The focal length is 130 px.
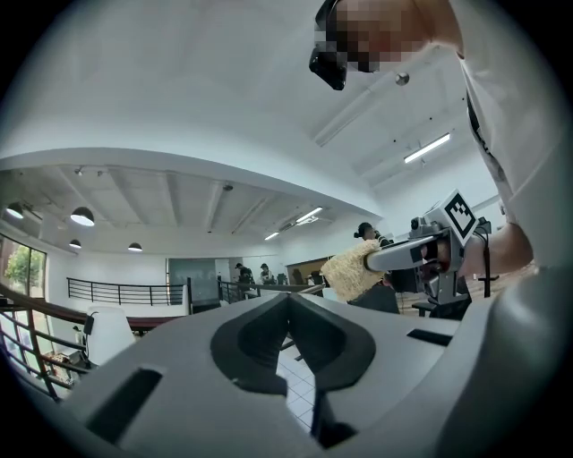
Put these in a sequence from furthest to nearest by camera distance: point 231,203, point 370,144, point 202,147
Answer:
point 231,203, point 370,144, point 202,147

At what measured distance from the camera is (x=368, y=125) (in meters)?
2.17

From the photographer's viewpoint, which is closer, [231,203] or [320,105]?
[320,105]

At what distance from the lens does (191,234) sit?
18.086 ft

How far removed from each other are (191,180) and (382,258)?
4.27 metres

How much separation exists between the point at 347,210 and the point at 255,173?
6.805 ft

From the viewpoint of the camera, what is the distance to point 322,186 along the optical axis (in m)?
1.92

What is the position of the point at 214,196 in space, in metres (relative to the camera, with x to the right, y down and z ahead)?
(-2.139, -0.935, 3.708)

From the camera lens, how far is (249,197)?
4302 millimetres

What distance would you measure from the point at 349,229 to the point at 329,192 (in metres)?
3.31

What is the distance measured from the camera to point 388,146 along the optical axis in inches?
104.12

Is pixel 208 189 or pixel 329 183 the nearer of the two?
pixel 329 183

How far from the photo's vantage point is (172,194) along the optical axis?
3.43 m

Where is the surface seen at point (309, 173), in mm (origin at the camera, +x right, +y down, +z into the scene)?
(333, -767, 1836)

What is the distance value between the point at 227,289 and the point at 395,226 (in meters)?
6.00

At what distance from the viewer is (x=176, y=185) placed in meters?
3.16

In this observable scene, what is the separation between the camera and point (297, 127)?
2205 millimetres

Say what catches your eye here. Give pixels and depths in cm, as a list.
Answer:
- scrubber [350, 272]: 16.8 cm
